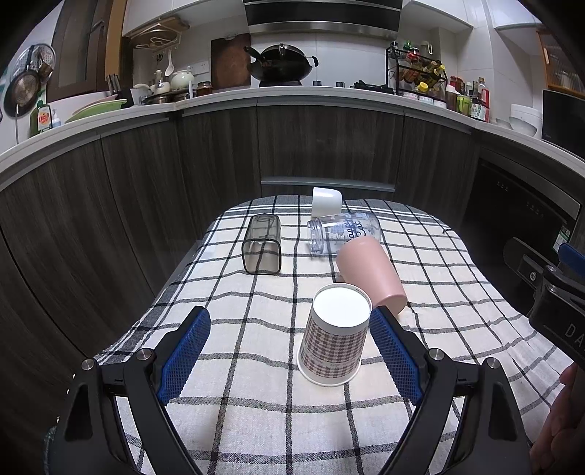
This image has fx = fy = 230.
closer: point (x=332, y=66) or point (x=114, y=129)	point (x=114, y=129)
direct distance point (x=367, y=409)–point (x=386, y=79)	156 cm
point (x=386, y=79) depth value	101 cm
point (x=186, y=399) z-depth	16 cm
